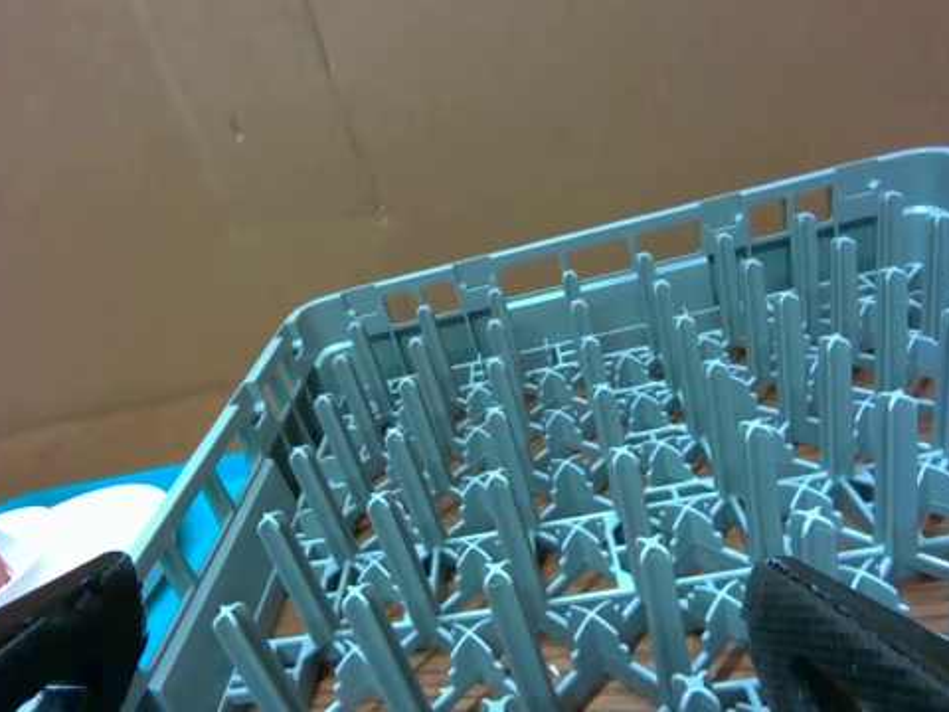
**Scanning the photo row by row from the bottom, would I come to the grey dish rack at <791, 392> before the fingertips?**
No.

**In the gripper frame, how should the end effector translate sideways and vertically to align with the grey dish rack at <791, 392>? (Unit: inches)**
Right 7.6 in, down 3.8 in.

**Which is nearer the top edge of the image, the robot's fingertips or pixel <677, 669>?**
The robot's fingertips.

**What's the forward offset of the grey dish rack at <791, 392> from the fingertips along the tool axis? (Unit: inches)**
9.7 in.

